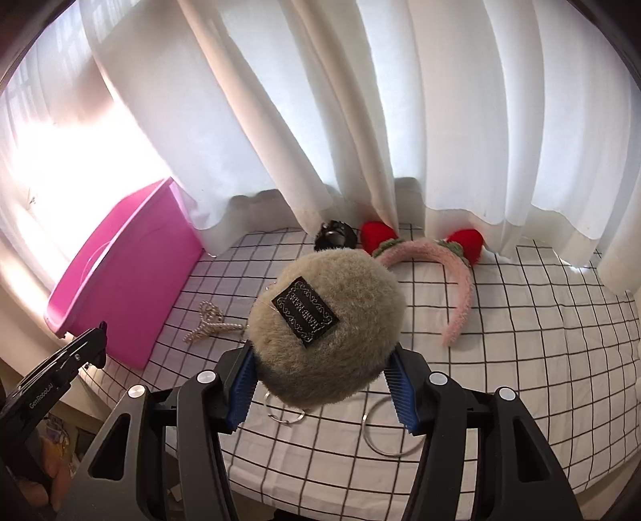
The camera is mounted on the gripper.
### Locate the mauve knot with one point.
No mauve knot visible

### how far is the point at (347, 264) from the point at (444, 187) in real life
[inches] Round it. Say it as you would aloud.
Ten inches

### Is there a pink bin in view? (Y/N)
Y

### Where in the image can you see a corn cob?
Not in the image

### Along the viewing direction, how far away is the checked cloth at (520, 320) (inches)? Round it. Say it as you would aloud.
Ten inches

